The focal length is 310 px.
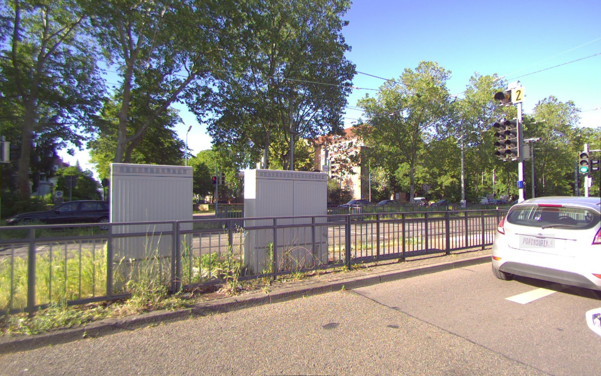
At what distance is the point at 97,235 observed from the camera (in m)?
3.52

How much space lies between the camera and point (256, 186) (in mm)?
4873

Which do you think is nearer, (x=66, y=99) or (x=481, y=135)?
(x=66, y=99)

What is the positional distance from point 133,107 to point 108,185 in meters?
17.4

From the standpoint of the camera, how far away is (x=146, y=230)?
161 inches

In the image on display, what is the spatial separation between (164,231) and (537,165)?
2748 inches

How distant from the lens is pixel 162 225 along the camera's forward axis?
13.7 feet

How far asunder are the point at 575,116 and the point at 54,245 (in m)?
65.6

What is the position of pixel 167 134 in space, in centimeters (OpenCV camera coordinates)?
(-1850, -734, 4225)

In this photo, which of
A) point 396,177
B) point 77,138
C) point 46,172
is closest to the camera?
point 77,138

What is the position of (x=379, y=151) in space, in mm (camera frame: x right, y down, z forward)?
(9169, -4399, 36668)

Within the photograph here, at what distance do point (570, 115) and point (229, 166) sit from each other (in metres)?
62.2

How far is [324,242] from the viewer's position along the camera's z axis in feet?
29.3

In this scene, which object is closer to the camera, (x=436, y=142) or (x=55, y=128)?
(x=55, y=128)

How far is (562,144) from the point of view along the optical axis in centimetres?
5516

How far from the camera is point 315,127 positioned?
91.7 feet

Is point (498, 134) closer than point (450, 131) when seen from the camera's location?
Yes

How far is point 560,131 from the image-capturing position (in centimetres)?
5286

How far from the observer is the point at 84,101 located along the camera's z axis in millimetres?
20679

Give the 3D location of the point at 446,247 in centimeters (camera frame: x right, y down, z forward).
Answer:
(321, 121, 687)

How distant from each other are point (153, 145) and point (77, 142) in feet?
65.2

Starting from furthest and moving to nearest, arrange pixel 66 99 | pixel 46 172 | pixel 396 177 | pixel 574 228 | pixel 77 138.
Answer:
1. pixel 396 177
2. pixel 46 172
3. pixel 77 138
4. pixel 66 99
5. pixel 574 228

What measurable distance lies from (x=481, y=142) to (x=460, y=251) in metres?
41.8
